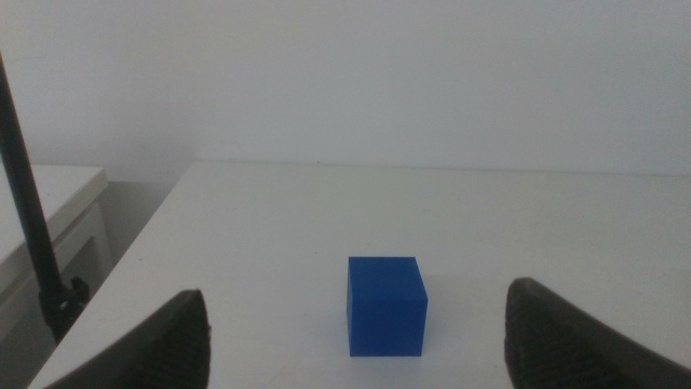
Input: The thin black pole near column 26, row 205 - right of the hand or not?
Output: no
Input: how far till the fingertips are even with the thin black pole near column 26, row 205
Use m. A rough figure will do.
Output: 0.31 meters
